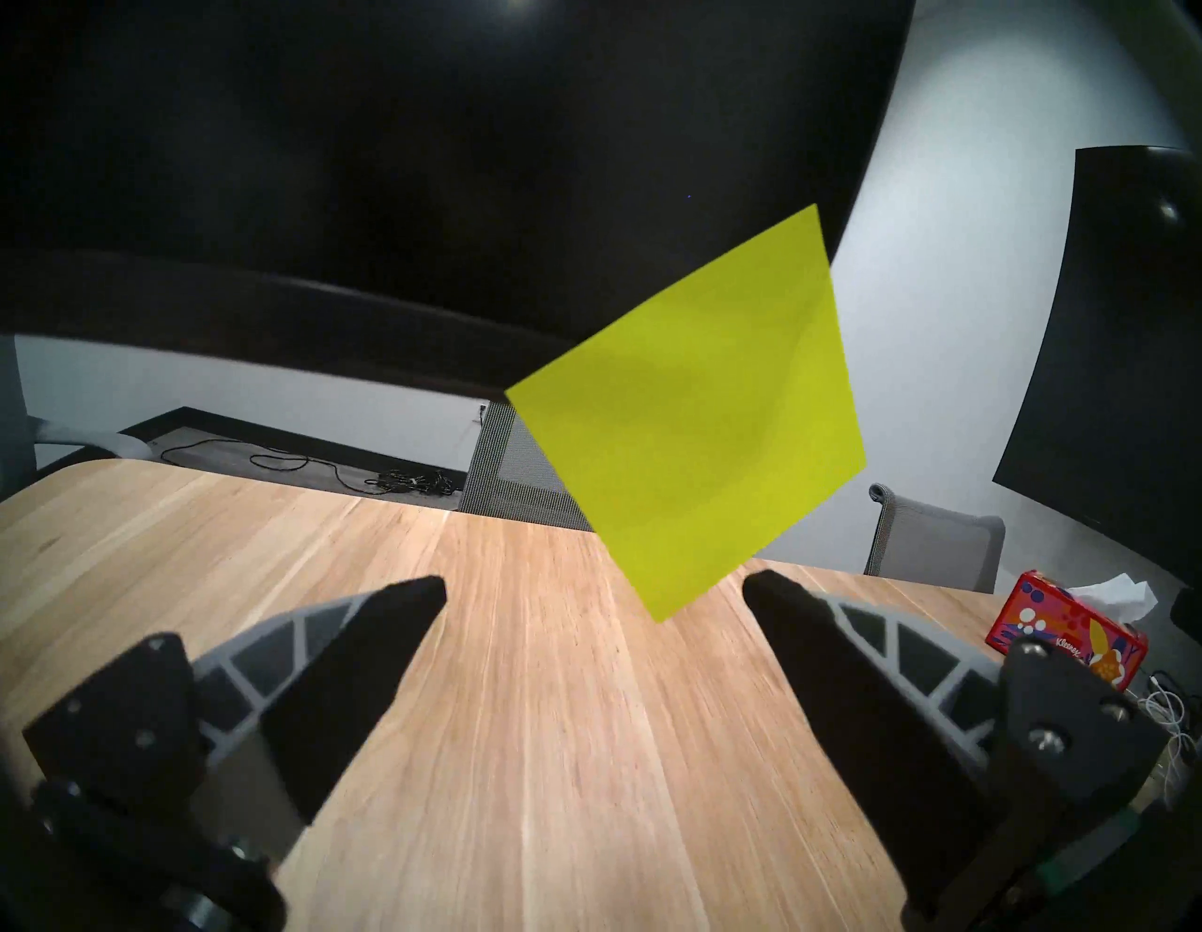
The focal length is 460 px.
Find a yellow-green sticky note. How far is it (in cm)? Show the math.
Location: (698, 425)
Endpoints: (581, 507), (840, 340)
Span in the image = √((840 − 581)² + (507 − 340)²) = 308 px
Actual span ≈ 7.4 cm
Distance = focal length × actual span / span in the image = 460 × 7.4 / 308 = 11.1 cm
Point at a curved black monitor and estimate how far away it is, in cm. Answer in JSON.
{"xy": [490, 176], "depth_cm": 6.5}
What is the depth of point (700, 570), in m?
0.118
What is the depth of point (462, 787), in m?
0.229
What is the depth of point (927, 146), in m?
1.574
